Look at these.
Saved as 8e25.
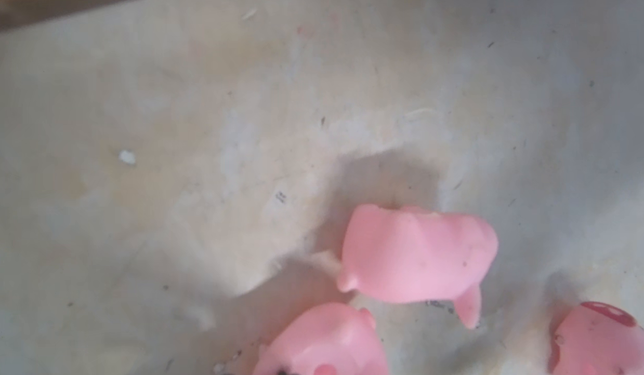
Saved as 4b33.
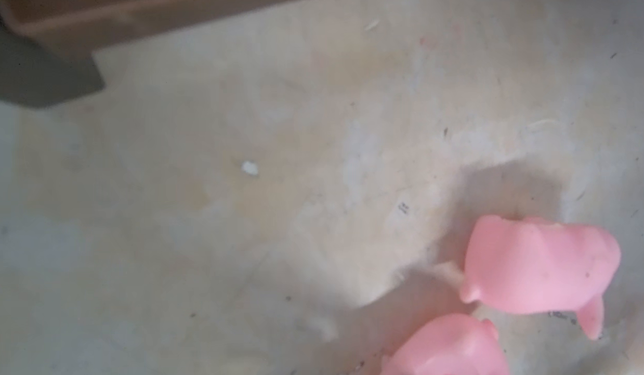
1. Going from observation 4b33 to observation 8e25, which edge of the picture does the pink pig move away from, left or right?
Right
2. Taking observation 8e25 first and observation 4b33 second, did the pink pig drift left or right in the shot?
Right
